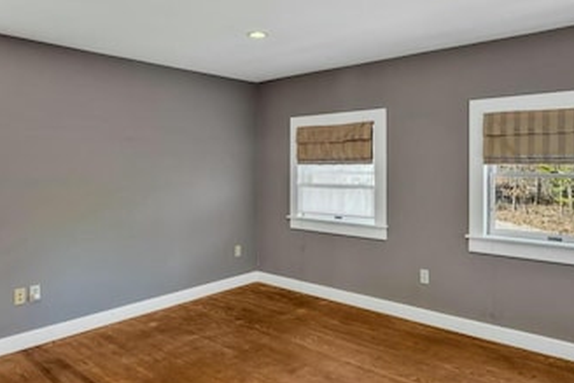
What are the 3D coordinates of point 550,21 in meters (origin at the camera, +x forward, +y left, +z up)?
(3.10, -1.88, 1.22)

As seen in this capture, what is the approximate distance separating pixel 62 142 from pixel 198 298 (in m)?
2.13

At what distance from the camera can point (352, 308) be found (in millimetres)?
4560

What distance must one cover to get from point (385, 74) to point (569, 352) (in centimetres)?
273

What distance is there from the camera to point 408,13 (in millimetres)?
2933

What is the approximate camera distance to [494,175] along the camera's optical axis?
3709mm

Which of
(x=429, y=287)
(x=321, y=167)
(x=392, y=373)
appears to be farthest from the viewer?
(x=321, y=167)

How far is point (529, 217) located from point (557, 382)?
1.18 m

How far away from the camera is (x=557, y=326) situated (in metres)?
3.41

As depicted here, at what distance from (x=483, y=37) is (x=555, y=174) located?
1195mm

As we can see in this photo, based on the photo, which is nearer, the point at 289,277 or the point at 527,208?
the point at 527,208

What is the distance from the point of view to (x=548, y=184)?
11.3 feet

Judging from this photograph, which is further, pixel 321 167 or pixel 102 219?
pixel 321 167

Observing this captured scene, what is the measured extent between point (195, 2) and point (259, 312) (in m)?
2.93

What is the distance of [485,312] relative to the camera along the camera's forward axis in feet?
12.3

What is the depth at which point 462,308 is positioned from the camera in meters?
3.88

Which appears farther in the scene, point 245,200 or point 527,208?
point 245,200

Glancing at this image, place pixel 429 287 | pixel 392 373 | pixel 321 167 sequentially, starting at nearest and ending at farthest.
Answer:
pixel 392 373 < pixel 429 287 < pixel 321 167

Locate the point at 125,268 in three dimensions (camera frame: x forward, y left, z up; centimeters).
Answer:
(426, 151, -70)

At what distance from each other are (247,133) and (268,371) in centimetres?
293

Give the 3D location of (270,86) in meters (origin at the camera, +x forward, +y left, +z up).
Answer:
(5.32, 0.19, 1.28)

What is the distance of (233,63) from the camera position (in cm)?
442

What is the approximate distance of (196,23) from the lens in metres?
3.15
